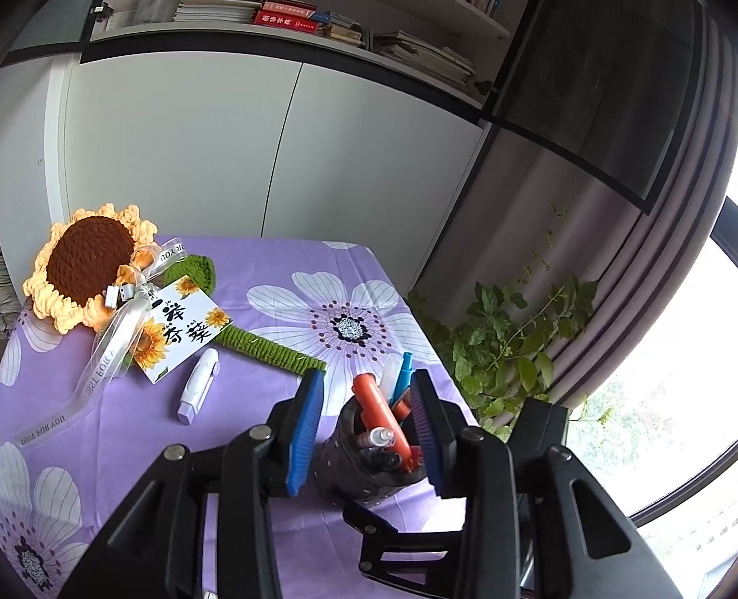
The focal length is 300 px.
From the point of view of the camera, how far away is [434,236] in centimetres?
91.9

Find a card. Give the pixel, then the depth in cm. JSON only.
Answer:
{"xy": [176, 325], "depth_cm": 24.9}

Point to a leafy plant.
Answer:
(514,353)

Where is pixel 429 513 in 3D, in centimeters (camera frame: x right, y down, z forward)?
(5.6, 19.7, 21.7)

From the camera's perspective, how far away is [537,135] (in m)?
0.555

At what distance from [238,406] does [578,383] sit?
729 millimetres

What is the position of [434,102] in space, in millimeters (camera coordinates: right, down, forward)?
(164, -497, 614)

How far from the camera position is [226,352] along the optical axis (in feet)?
0.932

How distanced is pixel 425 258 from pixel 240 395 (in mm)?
821

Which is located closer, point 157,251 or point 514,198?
point 157,251

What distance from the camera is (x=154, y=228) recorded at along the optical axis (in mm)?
310

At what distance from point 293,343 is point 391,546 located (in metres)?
0.239

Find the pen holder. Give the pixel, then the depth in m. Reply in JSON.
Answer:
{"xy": [369, 475], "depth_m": 0.148}

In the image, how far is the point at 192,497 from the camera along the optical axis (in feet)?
0.171

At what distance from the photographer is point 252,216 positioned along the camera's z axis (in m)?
0.642

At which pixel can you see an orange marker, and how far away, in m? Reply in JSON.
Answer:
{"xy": [374, 401], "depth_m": 0.152}

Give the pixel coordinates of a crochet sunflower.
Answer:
[90, 262]

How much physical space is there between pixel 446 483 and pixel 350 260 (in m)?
0.455

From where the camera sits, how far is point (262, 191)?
0.609 meters

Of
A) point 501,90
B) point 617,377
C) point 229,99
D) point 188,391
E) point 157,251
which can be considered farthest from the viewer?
point 501,90

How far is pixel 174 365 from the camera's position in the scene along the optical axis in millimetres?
223

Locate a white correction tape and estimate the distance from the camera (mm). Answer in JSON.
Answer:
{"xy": [198, 384], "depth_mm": 222}

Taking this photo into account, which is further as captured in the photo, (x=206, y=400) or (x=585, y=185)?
(x=585, y=185)
